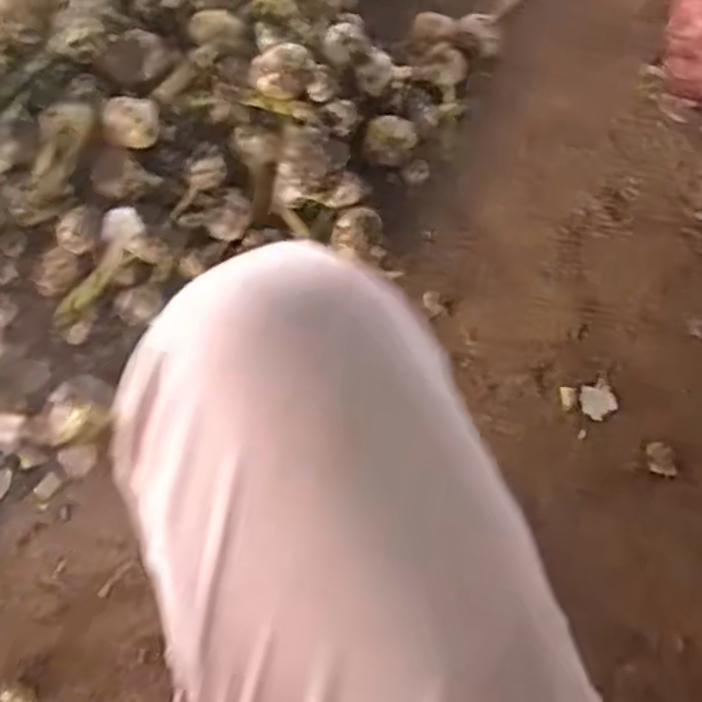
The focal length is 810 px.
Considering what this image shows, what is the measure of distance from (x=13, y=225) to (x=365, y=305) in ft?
1.628

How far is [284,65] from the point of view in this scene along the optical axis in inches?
27.59

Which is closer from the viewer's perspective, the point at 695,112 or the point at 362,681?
the point at 362,681

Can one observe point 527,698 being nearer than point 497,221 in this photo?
Yes

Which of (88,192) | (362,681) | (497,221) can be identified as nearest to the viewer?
(362,681)

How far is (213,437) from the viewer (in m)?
0.330

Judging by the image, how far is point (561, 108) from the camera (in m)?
0.837

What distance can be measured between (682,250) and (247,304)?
22.91 inches

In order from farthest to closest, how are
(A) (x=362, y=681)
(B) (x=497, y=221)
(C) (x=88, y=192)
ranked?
(B) (x=497, y=221), (C) (x=88, y=192), (A) (x=362, y=681)

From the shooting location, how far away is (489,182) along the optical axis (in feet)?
2.687

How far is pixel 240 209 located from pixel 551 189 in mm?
318

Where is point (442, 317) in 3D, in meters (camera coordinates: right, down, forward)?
(0.089, -0.036, 0.778)

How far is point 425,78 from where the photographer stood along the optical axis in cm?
81.2

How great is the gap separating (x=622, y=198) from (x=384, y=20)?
48.8cm

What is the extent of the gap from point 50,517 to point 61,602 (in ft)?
0.233

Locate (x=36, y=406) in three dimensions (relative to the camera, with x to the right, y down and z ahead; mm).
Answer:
(-289, 46, 780)

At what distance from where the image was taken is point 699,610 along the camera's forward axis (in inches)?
25.67

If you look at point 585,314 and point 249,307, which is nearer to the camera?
point 249,307

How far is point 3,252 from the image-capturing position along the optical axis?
2.331 ft

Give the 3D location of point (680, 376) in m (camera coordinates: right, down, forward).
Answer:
(0.303, 0.021, 0.737)

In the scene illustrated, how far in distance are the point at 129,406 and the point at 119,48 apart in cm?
56.0

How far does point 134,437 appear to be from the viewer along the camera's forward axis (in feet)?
1.160

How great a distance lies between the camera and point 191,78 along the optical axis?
0.760 metres
